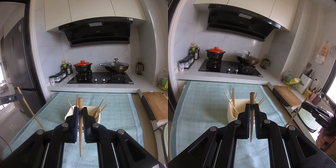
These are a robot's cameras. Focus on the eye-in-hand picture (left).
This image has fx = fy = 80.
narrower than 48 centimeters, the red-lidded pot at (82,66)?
yes
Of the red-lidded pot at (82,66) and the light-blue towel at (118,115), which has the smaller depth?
the light-blue towel
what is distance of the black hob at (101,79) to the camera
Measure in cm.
93.5 centimeters
